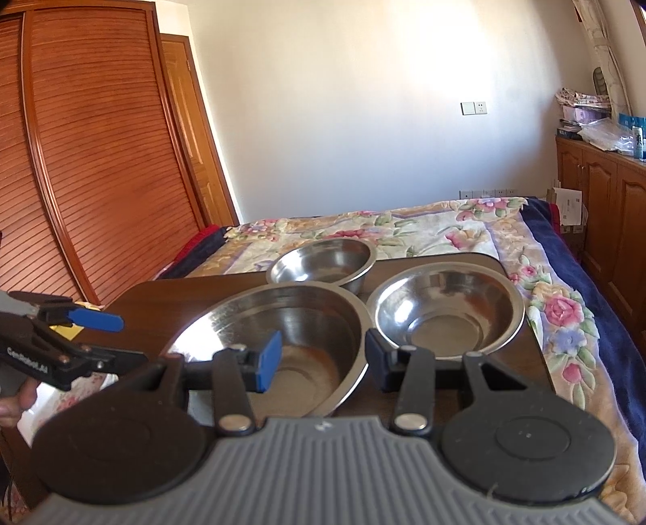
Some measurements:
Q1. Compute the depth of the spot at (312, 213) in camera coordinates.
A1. about 7.2 ft

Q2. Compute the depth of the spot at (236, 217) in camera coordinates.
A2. about 7.7 ft

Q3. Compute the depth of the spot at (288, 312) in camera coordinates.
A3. about 0.8 ft

